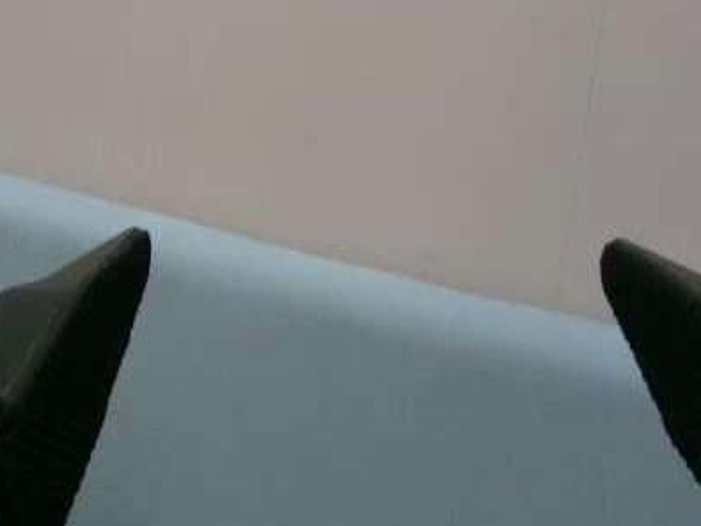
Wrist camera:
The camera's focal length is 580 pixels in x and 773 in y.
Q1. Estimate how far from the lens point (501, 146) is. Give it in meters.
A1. 0.495 m

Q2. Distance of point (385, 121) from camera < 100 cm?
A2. yes

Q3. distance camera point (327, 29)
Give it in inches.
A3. 20.2 in

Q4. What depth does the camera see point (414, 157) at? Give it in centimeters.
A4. 51.1 cm

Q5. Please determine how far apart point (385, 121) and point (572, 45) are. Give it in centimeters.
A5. 15.9 cm

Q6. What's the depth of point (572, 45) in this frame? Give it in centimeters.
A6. 47.6 cm

